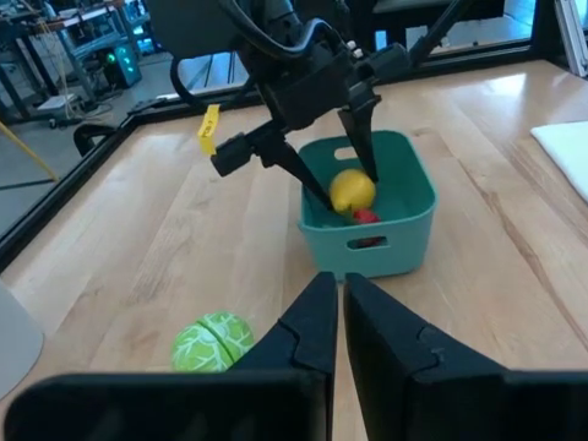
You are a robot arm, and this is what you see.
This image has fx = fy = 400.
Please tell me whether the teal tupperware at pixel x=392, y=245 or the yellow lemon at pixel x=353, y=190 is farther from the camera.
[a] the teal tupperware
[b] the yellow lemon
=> b
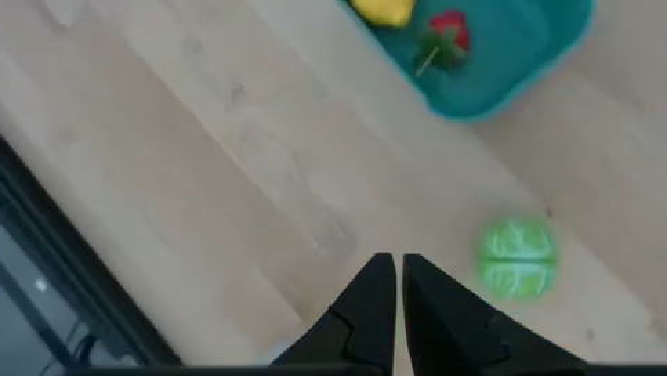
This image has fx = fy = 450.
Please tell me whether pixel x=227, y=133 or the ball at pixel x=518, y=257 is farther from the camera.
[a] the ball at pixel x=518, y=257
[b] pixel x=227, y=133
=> b
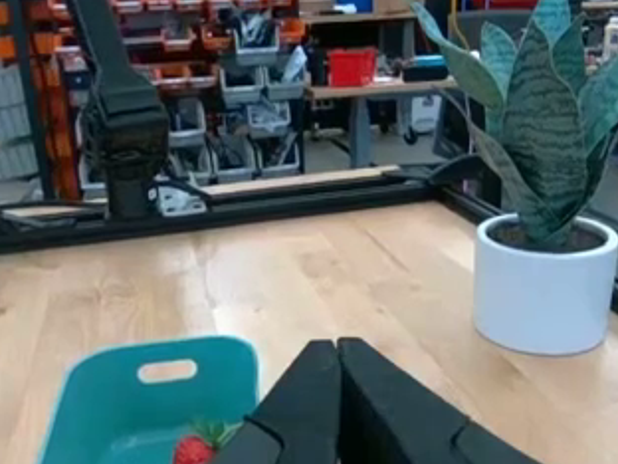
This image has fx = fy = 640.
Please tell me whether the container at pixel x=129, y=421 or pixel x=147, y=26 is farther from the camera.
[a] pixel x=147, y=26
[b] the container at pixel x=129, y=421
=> a
